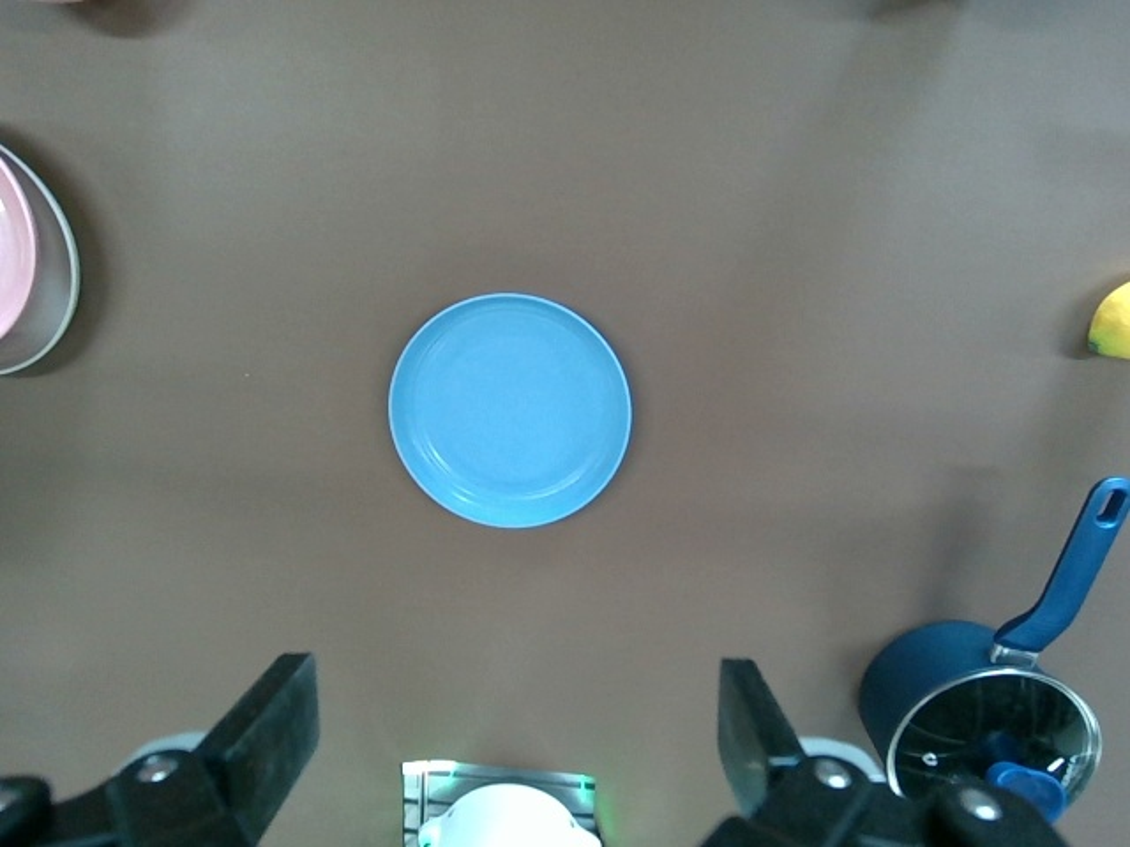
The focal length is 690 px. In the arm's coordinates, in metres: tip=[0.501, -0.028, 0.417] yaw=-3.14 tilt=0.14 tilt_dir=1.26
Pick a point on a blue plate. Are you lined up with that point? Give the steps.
Blue plate: at (509, 412)
Going straight down, the gripper lands at: (573, 372)
Gap right in the image ≈ -0.054 m
Gap up in the image ≈ -0.034 m
Image right, in the arm's axes = (cos(yaw), sin(yaw)) = (cos(-3.14), sin(-3.14)) = (-1.000, -0.002)
Image up, in the arm's axes = (-sin(yaw), cos(yaw)) = (0.002, -1.000)
Move = gap right · image right + gap up · image up = -0.054 · (-1.000, -0.002) + (-0.034) · (0.002, -1.000) = (0.054, 0.034) m
Target = tip + move = (0.501, -0.028) + (0.054, 0.034) = (0.555, 0.006) m
Distance to move = √(0.054² + 0.034²) = 0.064 m
Lined up (within 0.02 m)? 0.064 ≥ 0.02, so no
